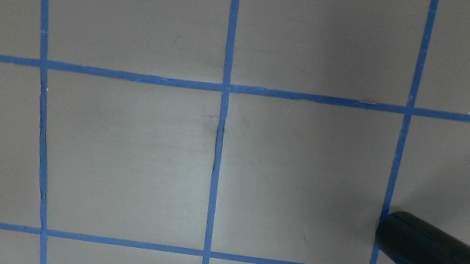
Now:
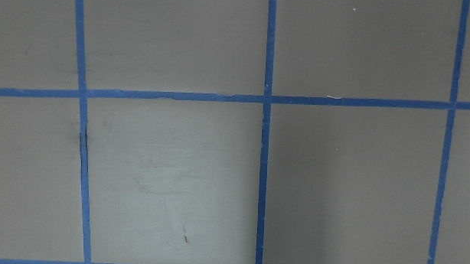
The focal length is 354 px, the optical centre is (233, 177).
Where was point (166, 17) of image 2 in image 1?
[321, 18]
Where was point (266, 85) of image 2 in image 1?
[410, 96]
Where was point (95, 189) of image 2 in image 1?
[224, 182]
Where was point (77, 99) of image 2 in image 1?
[220, 92]
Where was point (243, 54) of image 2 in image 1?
[392, 63]
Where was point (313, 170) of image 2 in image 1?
[441, 183]
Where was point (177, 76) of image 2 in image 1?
[322, 79]
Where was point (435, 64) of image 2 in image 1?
out of view
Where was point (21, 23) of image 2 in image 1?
[174, 11]
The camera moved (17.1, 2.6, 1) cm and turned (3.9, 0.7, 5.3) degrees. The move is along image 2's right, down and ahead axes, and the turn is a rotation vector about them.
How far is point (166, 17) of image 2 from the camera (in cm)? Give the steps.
In image 1: (321, 18)
Lens distortion: small
With the camera's turn undone = (321, 18) rotated by (-3.9, -0.7, -5.3) degrees = (301, 40)
Shift in x = 301 - 166 = 135 px
Pixels from centre = 301 - 233 = 68 px
Depth = (focal length * move right - pixels from centre * move ahead) / shift = (354 * 17.1 - 68 * 1) / 135 = (6053.4 - 68) / 135 = 5985.4 / 135 = 44.3 cm
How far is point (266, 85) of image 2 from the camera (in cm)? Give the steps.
In image 1: (410, 96)
Lens distortion: small
With the camera's turn undone = (410, 96) rotated by (-3.9, -0.7, -5.3) degrees = (395, 106)
Shift in x = 395 - 266 = 129 px
Pixels from centre = 395 - 233 = 162 px
Depth = (focal length * move right - pixels from centre * move ahead) / shift = (354 * 17.1 - 162 * 1) / 129 = (6053.4 - 162) / 129 = 5891.4 / 129 = 45.7 cm
